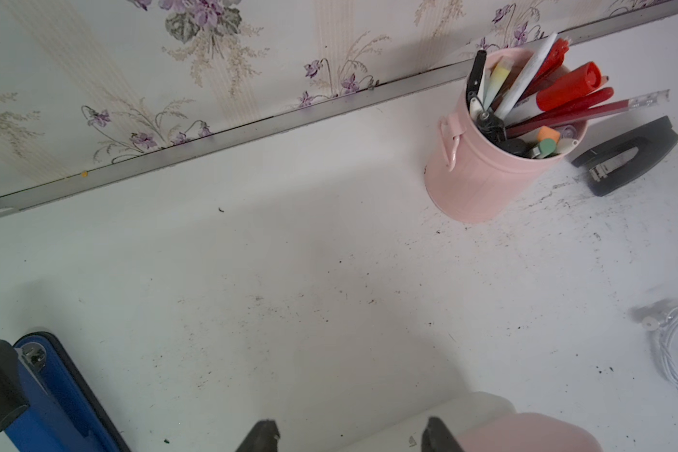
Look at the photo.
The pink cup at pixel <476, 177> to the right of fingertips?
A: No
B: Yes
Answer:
B
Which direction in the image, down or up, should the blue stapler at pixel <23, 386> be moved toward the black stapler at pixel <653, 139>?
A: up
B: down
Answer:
A
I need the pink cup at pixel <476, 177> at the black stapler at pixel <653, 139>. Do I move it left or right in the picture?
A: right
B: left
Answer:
A
